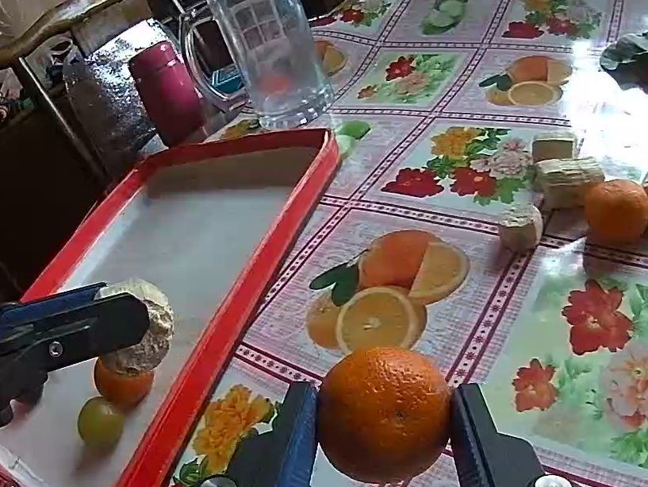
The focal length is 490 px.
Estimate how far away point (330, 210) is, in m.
0.322
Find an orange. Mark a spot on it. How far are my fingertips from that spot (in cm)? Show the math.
Where the fingertips would meet: at (384, 404), depth: about 12.9 cm
Orange: at (383, 416), depth: about 11.0 cm
Forward = object depth - fingertip depth = 11.0 - 12.9 = -1.9 cm
Right of the fingertips: about -0.1 cm
Down from the fingertips: about -0.2 cm
Total distance = sqrt(forward^2 + right^2 + down^2) = sqrt((-1.9)^2 + (-0.1)^2 + (-0.2)^2) = 1.9 cm
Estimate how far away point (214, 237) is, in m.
0.332
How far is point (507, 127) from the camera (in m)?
0.340
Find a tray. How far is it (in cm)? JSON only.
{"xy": [202, 222], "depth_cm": 35.3}
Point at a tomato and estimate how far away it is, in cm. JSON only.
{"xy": [123, 391], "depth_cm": 22.4}
